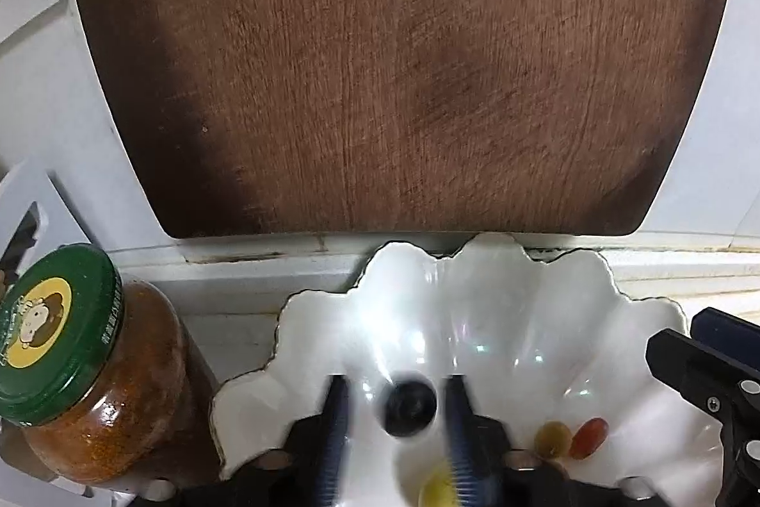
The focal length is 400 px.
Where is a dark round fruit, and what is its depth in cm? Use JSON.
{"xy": [411, 407], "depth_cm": 11.7}
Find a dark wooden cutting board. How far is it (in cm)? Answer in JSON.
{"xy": [401, 42], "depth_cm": 12.3}
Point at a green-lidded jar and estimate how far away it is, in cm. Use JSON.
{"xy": [86, 363], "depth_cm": 10.2}
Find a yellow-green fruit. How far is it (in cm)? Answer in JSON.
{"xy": [438, 500], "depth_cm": 16.0}
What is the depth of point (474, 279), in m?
0.236
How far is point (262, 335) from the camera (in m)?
0.276
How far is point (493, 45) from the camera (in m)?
0.123
